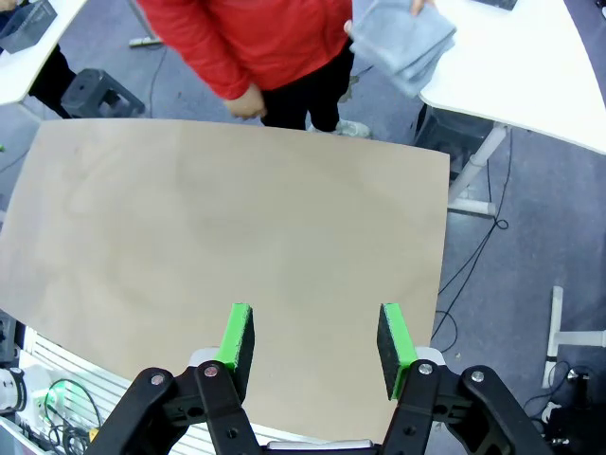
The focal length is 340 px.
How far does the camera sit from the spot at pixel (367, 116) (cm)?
Roughly 171.1 centimetres
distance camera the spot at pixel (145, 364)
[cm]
Roughly 62.2 centimetres
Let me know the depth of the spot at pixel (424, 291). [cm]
Roughly 60.3 centimetres
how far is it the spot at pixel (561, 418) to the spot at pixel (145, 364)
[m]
Roughly 1.657 metres
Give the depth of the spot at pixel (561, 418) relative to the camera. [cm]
Roughly 107.4 centimetres
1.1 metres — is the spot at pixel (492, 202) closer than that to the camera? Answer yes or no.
No
